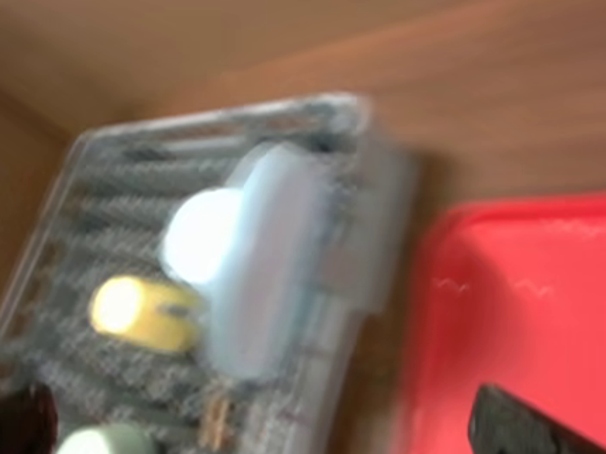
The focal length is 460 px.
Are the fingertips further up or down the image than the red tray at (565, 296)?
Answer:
Down.
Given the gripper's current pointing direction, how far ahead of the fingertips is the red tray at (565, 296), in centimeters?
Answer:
About 21.3cm.
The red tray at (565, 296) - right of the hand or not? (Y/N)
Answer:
Y.
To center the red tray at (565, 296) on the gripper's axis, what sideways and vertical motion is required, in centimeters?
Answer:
Right: 22.0cm / down: 10.6cm.
